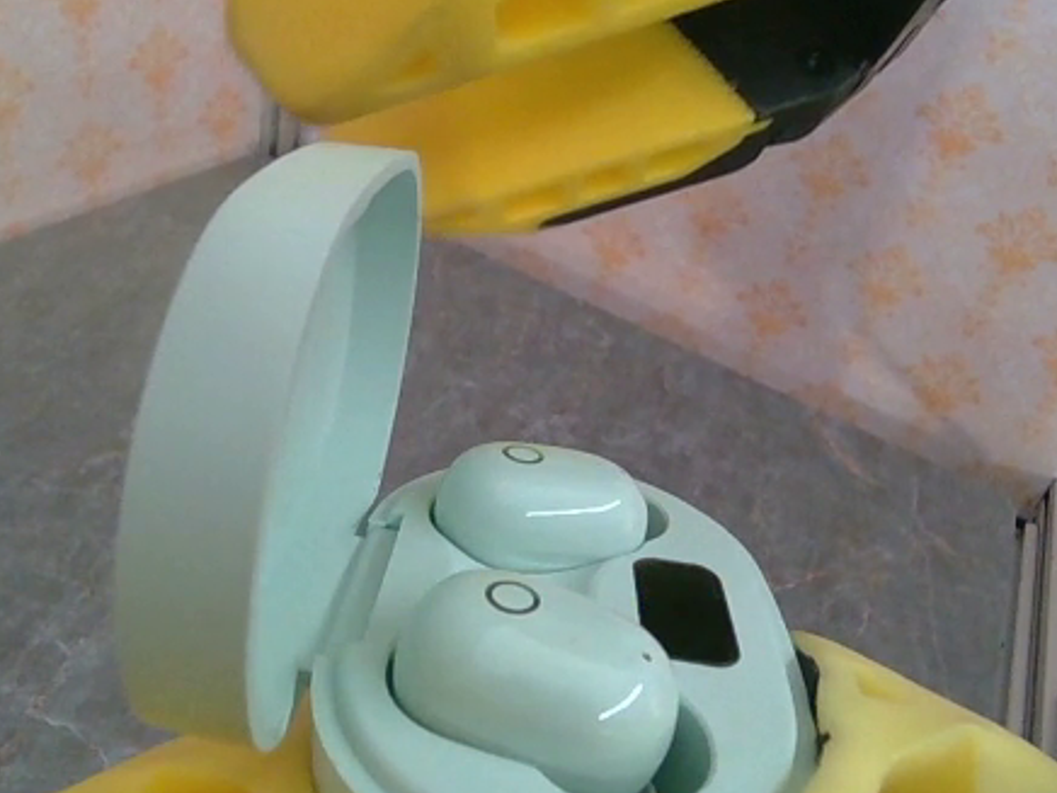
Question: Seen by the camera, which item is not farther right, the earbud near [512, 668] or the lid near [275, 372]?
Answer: the lid

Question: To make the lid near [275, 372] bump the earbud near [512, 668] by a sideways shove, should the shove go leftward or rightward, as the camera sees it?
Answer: rightward

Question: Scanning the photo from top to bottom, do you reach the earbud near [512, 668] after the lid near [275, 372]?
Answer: yes

